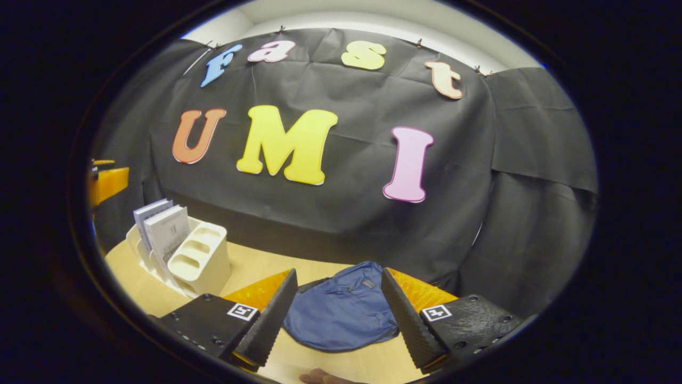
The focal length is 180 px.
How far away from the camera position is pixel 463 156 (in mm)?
588

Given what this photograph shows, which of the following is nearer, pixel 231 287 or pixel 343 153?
pixel 231 287

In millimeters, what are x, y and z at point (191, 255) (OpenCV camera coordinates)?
(-365, 134, 309)

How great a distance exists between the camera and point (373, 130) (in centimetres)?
59.2

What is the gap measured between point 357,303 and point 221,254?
43.7cm

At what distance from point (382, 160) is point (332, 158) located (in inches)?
7.27

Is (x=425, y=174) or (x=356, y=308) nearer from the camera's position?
(x=356, y=308)

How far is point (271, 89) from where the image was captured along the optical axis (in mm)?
550

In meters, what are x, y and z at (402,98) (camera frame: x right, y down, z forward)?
(0.271, -0.516, 0.555)

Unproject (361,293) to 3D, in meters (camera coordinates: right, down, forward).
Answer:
(0.080, 0.311, 0.503)

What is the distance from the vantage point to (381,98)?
561 millimetres

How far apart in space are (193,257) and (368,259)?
62.7 centimetres

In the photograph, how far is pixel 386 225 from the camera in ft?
2.139

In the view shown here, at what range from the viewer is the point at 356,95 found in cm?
56.3

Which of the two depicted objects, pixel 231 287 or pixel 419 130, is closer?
pixel 231 287

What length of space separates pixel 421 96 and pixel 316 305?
969 millimetres

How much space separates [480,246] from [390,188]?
57.1 centimetres

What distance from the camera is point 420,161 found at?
1.963 feet

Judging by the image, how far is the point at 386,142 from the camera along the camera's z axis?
0.599m

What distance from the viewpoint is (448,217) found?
0.646 meters

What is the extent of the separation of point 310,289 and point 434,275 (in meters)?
0.600
